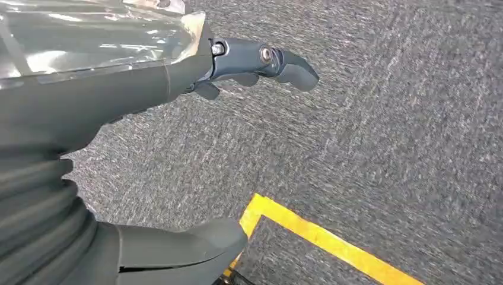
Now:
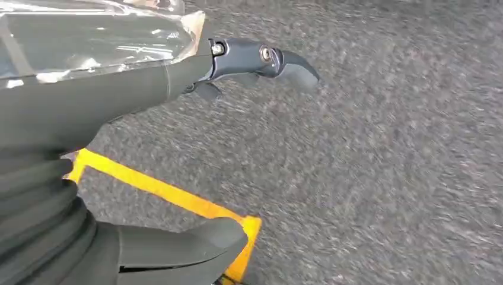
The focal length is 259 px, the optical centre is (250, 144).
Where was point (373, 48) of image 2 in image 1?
[427, 57]
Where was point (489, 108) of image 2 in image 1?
out of view
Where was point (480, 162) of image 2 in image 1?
out of view
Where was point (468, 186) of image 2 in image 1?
out of view
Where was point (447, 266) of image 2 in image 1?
out of view
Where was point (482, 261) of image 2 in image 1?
out of view
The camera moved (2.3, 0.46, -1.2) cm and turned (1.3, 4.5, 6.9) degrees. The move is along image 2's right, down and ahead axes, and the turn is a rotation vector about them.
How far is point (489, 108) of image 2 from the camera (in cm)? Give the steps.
Same point in image 1: out of view, so can't triangulate
Depth by eye ≈ 46.6 cm
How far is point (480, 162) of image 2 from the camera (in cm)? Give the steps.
Same point in image 1: out of view, so can't triangulate
Depth by eye ≈ 45.0 cm
